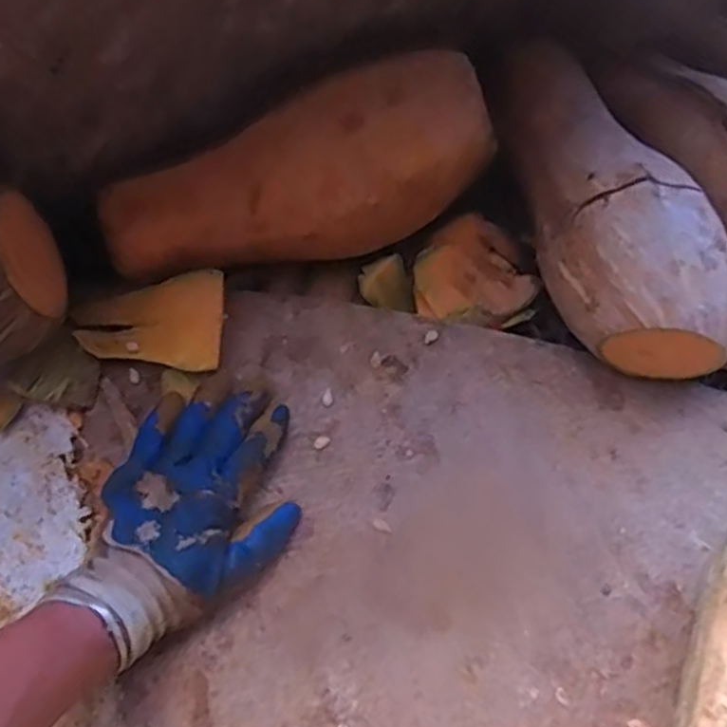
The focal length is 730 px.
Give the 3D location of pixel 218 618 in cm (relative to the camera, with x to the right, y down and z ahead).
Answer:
(-8.8, 15.4, 44.6)

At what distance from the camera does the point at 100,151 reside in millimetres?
510

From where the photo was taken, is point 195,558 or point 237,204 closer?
point 195,558

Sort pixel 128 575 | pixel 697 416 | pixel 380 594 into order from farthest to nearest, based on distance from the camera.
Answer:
1. pixel 697 416
2. pixel 380 594
3. pixel 128 575

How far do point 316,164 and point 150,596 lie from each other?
0.299m

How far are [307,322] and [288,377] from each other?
1.79 inches

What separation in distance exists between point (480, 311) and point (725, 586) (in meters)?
0.238

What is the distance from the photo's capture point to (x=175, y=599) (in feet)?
1.354

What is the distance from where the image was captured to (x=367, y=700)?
43.4cm

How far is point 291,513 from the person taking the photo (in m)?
0.464

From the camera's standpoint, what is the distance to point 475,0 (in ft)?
1.804

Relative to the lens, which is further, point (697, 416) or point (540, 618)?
point (697, 416)

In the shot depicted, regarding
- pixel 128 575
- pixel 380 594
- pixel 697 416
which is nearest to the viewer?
pixel 128 575

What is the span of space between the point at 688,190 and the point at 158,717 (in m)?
0.454

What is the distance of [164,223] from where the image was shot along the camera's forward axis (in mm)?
508

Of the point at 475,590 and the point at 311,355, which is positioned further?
the point at 311,355

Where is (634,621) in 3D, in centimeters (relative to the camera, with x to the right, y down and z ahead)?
(16.2, 15.4, 45.7)

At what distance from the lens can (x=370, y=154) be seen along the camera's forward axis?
501mm

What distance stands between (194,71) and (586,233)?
285 millimetres

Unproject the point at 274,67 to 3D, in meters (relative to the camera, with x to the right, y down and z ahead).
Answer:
(-0.065, -0.216, 0.521)

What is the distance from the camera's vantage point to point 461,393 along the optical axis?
1.668 feet

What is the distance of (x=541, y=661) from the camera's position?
44.5 cm

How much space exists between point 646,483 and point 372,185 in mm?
268
